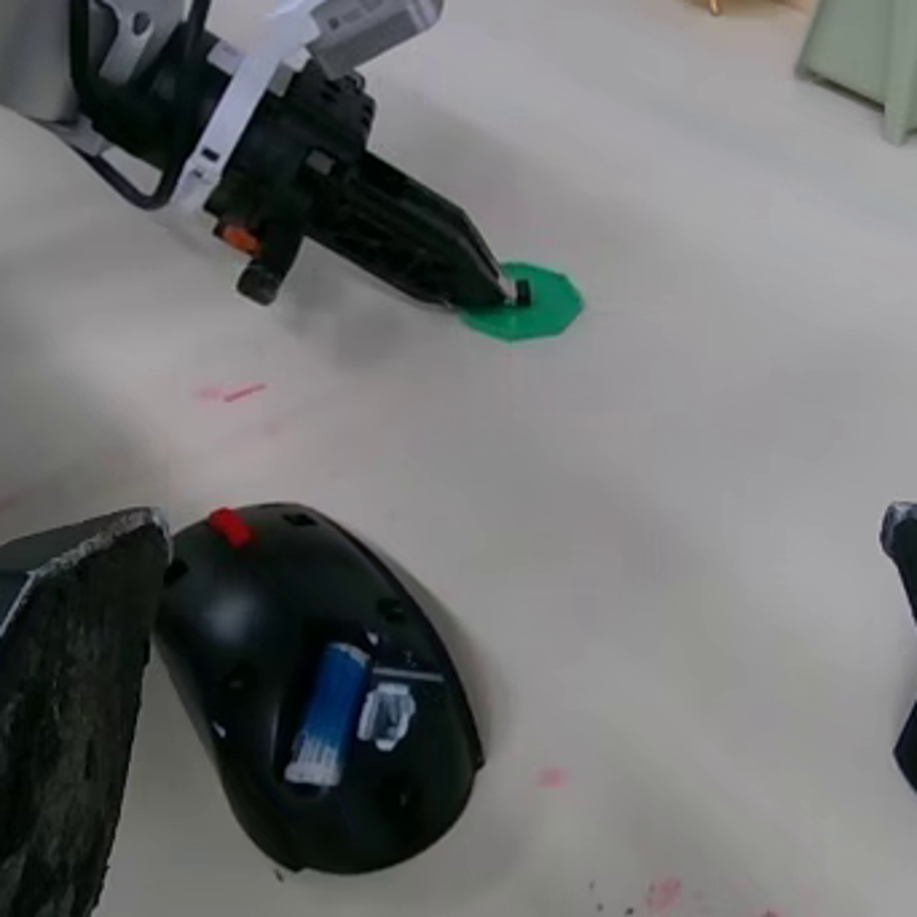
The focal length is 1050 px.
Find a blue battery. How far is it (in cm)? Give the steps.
Location: (333, 711)
Edge pixels: (309, 787), (352, 645)
Apparent size = √((352 − 309)² + (787 − 645)²) = 148 px
Physical size ≈ 3.2 cm
Distance = focal length × physical size / apparent size = 1050 × 3.2 / 148 = 22.7 cm
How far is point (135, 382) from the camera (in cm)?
35.5
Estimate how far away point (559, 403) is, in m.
0.343
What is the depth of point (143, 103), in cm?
33.5
